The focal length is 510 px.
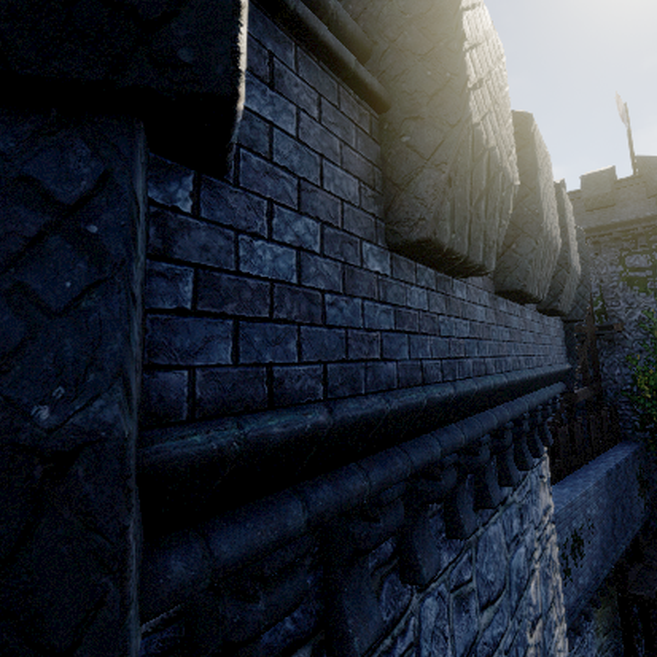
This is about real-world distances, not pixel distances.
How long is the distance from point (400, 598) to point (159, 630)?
7.26ft

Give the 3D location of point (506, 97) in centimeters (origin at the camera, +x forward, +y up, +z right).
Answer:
(361, 173, 134)

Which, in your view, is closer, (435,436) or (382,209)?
(382,209)

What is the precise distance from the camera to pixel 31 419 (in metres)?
1.11

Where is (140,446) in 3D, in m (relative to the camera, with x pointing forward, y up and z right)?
(1.29, -0.28, -0.46)

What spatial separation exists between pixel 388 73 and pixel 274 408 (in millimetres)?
2068

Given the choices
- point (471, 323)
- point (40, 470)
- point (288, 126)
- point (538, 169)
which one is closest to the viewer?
point (40, 470)

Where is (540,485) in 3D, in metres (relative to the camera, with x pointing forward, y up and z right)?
(8.64, -2.52, 3.48)

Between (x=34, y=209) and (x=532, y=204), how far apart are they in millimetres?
4614

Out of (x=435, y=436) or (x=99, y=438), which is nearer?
(x=99, y=438)

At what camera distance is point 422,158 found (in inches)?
105

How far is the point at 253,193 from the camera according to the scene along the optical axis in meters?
1.80

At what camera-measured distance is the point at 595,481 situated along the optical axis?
17.4 m

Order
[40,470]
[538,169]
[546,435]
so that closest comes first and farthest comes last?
[40,470] < [538,169] < [546,435]

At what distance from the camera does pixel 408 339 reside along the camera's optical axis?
2.95 metres

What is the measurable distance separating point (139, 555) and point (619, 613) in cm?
2205

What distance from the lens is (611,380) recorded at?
2500 centimetres

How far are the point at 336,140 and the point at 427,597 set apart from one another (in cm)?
353

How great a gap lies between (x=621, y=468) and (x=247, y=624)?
71.8 feet

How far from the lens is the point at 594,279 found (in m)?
25.3

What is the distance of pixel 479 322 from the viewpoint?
437 cm

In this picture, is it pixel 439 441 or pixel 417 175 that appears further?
pixel 439 441

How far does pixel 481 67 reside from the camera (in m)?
2.91
